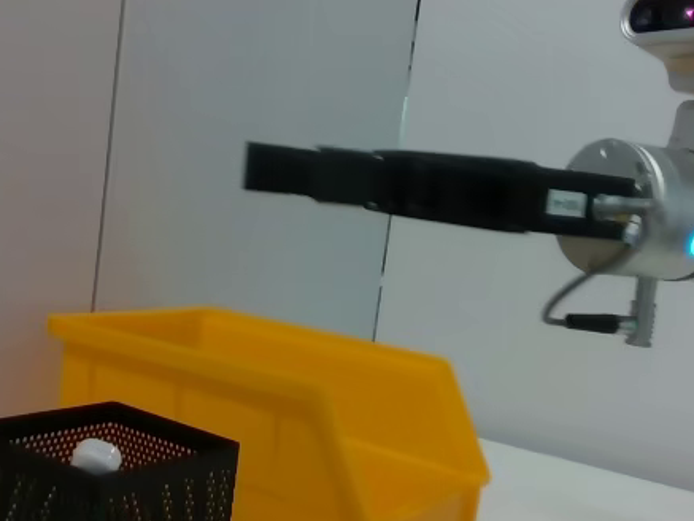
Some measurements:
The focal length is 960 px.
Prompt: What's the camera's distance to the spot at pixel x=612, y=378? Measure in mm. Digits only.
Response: 878

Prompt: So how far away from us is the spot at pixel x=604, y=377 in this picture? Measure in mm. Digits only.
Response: 882

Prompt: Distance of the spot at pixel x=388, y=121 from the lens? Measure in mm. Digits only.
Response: 930

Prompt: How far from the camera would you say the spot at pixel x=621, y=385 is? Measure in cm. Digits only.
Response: 87

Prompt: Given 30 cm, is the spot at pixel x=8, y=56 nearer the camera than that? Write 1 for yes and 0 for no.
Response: 0

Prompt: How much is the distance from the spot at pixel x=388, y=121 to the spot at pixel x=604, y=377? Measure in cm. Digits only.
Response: 31

